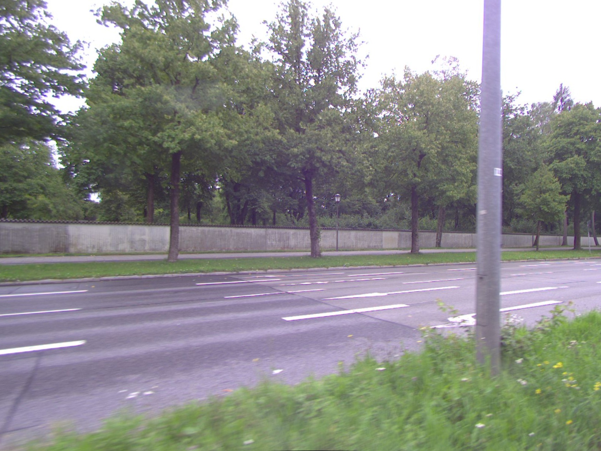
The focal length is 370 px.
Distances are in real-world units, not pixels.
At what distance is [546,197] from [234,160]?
27.1 meters

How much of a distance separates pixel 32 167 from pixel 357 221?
135 feet

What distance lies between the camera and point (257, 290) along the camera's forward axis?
9664mm

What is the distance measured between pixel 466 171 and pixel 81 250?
21964 mm

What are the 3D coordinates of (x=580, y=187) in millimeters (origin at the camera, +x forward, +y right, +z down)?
(36157, 28305, -3680)

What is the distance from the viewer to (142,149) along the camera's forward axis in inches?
705

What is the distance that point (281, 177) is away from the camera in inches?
735

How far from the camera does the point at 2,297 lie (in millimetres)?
8975

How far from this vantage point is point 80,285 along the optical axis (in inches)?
433

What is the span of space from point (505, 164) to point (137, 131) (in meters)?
26.9

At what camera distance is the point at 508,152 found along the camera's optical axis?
2934cm

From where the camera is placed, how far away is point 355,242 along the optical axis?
1417 inches

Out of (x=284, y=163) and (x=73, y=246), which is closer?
(x=284, y=163)

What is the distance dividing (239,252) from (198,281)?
10.4 metres

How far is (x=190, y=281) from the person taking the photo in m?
11.7

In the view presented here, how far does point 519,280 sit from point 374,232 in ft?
84.1

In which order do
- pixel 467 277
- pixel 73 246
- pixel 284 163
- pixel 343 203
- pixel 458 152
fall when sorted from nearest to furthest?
1. pixel 467 277
2. pixel 284 163
3. pixel 458 152
4. pixel 73 246
5. pixel 343 203

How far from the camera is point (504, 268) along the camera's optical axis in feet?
53.1

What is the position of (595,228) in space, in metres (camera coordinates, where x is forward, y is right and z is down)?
(65.54, 54.30, 0.53)

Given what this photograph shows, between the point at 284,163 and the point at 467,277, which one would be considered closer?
the point at 467,277

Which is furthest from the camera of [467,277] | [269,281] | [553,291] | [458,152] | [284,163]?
[458,152]

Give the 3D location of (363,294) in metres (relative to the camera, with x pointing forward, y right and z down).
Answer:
(8.91, 1.53, 1.60)

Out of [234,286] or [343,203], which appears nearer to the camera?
[234,286]
